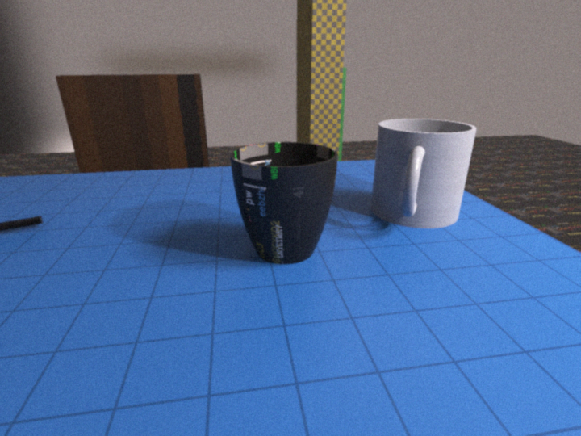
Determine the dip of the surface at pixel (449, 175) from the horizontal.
90°.
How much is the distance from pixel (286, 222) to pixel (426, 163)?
13.8 cm.
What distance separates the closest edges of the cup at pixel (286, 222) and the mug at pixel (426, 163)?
5.7 cm.
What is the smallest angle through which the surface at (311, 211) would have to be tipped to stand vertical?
9°.
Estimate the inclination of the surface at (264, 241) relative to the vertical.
17°.
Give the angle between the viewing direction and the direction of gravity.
66°.
